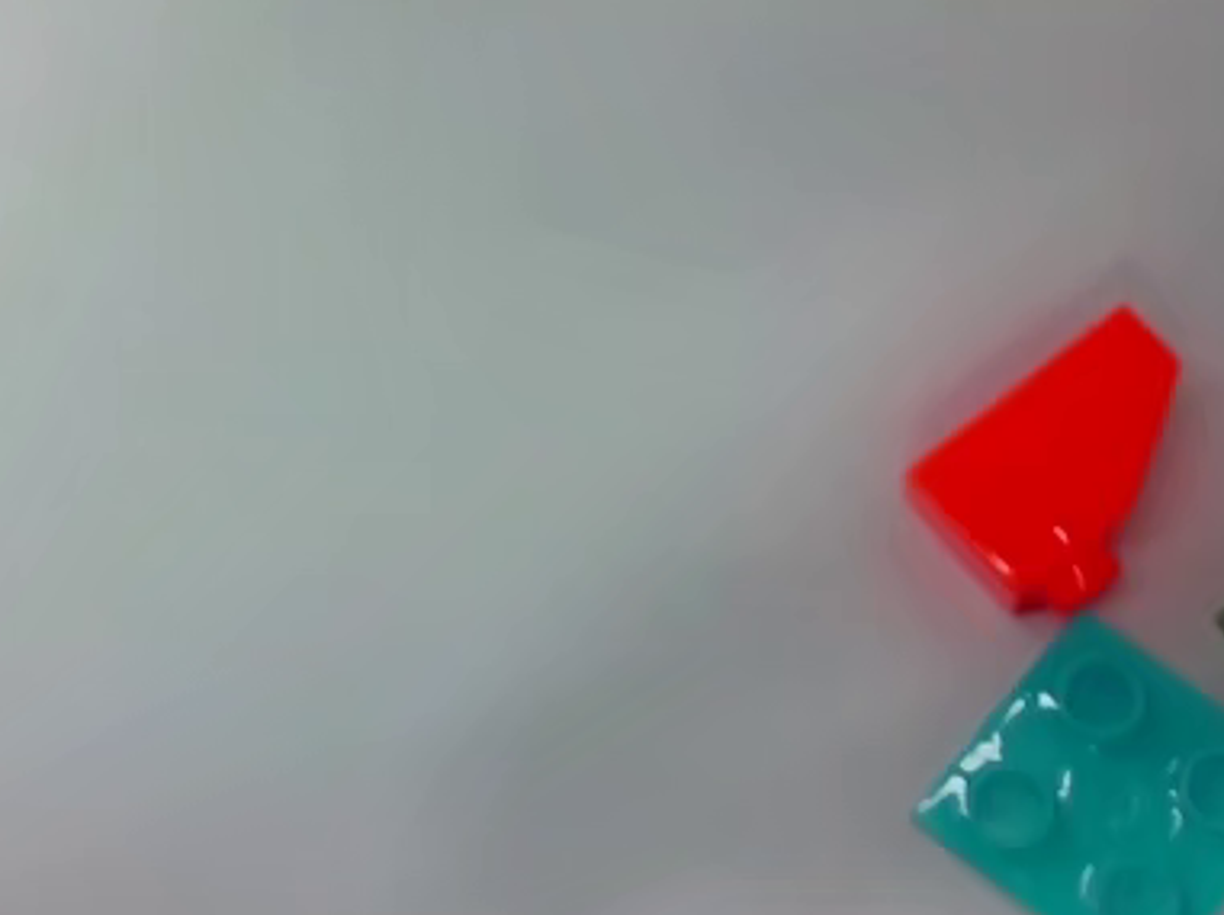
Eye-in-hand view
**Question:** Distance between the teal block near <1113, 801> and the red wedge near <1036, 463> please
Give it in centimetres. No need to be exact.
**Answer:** I'd say 4cm.

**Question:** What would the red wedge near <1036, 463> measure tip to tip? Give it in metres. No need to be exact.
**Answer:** It's 0.03m long.

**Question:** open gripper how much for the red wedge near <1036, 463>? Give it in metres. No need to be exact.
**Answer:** Roughly 0.02m.

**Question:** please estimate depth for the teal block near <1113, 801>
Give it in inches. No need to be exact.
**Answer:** The depth is 8in.

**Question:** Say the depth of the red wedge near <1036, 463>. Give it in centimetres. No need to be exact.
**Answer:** The camera is 22cm from the red wedge near <1036, 463>.

